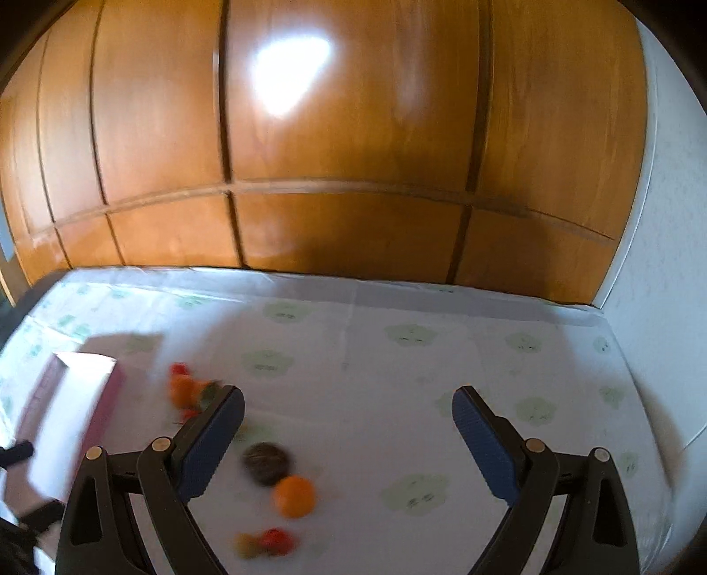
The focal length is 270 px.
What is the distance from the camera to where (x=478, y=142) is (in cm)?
30.6

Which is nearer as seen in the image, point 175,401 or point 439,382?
point 175,401

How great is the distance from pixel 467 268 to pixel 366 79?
1.131 ft

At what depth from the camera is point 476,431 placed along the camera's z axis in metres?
0.083

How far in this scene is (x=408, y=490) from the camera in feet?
0.673

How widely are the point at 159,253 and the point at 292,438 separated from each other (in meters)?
0.501

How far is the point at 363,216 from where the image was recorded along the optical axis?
1.331ft

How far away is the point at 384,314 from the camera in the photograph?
1.287 ft

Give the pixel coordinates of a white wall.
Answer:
(663,266)

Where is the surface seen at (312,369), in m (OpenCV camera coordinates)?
(-0.042, 0.072, 0.313)

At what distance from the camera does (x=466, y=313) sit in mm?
399

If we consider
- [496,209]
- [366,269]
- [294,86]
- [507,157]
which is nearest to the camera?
[294,86]

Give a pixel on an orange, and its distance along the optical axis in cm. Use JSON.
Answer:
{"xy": [294, 496], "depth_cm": 17.7}

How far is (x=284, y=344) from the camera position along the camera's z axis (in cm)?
34.1

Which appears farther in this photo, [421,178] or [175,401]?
[421,178]

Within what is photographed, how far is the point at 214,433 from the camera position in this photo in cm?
7.9

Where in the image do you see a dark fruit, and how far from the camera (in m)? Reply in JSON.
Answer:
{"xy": [267, 462], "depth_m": 0.202}

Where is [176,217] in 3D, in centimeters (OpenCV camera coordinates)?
(-33.4, -17.7, 43.1)

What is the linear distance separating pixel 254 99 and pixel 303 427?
440mm

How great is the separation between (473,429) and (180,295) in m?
0.472
